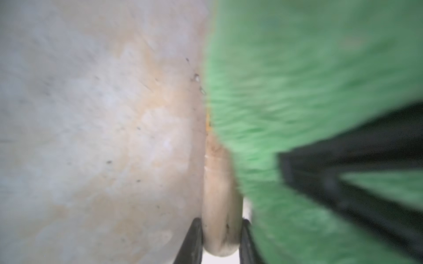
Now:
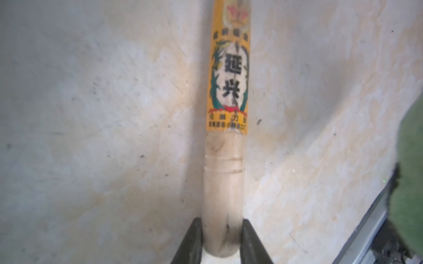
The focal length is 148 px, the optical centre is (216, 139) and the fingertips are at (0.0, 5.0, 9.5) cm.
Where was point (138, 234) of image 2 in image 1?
[109, 245]
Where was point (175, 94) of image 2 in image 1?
[144, 93]
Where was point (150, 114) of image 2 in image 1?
[116, 115]
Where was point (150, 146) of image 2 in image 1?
[118, 150]
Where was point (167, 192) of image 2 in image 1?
[140, 198]
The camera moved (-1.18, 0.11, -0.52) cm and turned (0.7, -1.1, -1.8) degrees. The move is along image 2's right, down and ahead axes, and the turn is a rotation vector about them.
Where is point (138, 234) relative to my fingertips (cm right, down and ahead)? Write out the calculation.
Same point in image 1: (109, 245)
Lens distortion: small
Corrected for the turn = (109, 245) rotated by (-0.7, 1.1, 1.8) degrees = (109, 243)
Parallax in x = 109 - 138 = -29 px
Pixels from centre = 109 - 216 = -107 px
Depth = (focal length * move right - pixels from centre * move ahead) / parallax = (148 * (-1.18) - (-107) * (-0.52)) / (-29) = (-174.64 - 55.64) / (-29) = -230.28 / (-29) = 7.9 cm
Right of the camera: about -4.3 cm
Down from the camera: about 4.8 cm
From the fingertips = (right, down, depth) - fingertips = (-4.3, 4.8, 7.9) - (0.0, 5.0, 9.5) = (-4.3, -0.2, -1.6) cm
Between the fingers? maybe
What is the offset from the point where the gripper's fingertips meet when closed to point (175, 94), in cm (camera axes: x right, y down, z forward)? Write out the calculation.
Same point in image 1: (144, 93)
Lens distortion: small
Corrected for the turn = (144, 93) rotated by (-0.7, 1.1, 1.8) degrees = (149, 93)
Parallax in x = 149 - 175 = -26 px
Pixels from centre = 149 - 216 = -67 px
Depth = (focal length * move right - pixels from centre * move ahead) / parallax = (148 * (-1.18) - (-67) * (-0.52)) / (-26) = (-174.64 - 34.84) / (-26) = -209.48 / (-26) = 8.1 cm
Right of the camera: about -2.2 cm
Down from the camera: about -2.3 cm
From the fingertips = (right, down, depth) - fingertips = (-2.2, -2.3, 8.1) - (0.0, 5.0, 9.5) = (-2.2, -7.3, -1.4) cm
Between the fingers? no
